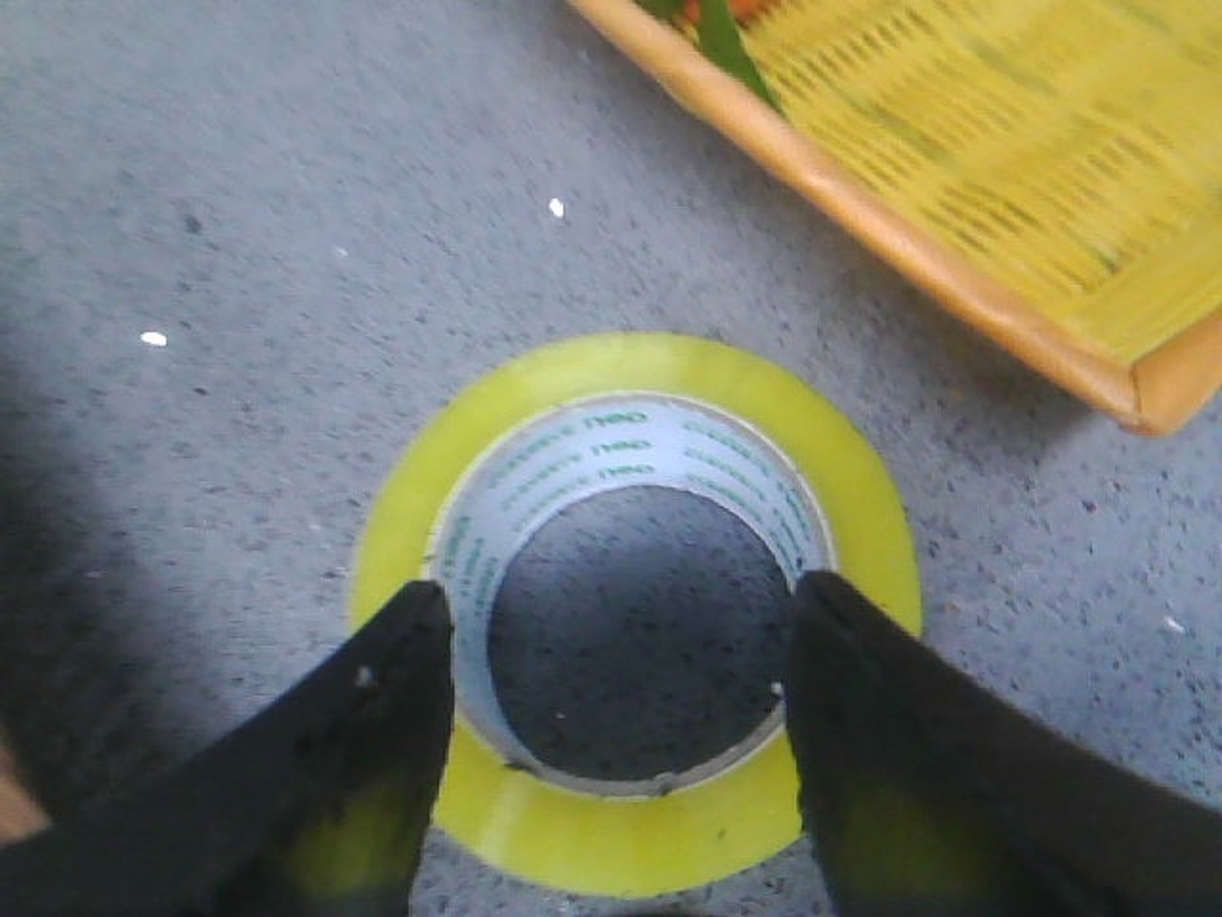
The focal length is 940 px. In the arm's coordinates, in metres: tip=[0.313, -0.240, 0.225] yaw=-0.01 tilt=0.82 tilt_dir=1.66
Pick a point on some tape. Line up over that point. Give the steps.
Tape: pixel (583, 419)
Spot straight below the gripper: (641, 777)
Gap right in the image ≈ -0.012 m
Gap up in the image ≈ 0.069 m
Image right, in the arm's axes = (cos(yaw), sin(yaw)) = (cos(-0.01), sin(-0.01)) = (1.000, -0.010)
Image up, in the arm's axes = (-sin(yaw), cos(yaw)) = (0.010, 1.000)
Move = gap right × image right + gap up × image up = -0.012 × (1.000, -0.010) + 0.069 × (0.010, 1.000) = (-0.011, 0.069) m
New position = tip + move = (0.313, -0.240) + (-0.011, 0.069) = (0.302, -0.171) m
Distance to move = √((-0.011)² + 0.069²) = 0.070 m
Lined up before moving (within 0.02 m)? 0.070 ≥ 0.02, so no
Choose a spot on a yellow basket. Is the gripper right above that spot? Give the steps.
Yellow basket: pixel (1020, 151)
Spot straight below the gripper: (641, 777)
Gap right in the image ≈ 0.104 m
Gap up in the image ≈ 0.163 m
Image right, in the arm's axes = (cos(yaw), sin(yaw)) = (cos(-0.01), sin(-0.01)) = (1.000, -0.010)
Image up, in the arm's axes = (-sin(yaw), cos(yaw)) = (0.010, 1.000)
Move = gap right × image right + gap up × image up = 0.104 × (1.000, -0.010) + 0.163 × (0.010, 1.000) = (0.106, 0.162) m
New position = tip + move = (0.313, -0.240) + (0.106, 0.162) = (0.419, -0.078) m
Distance to move = √(0.106² + 0.162²) = 0.194 m
Lined up (within 0.02 m)? 0.194 ≥ 0.02, so no
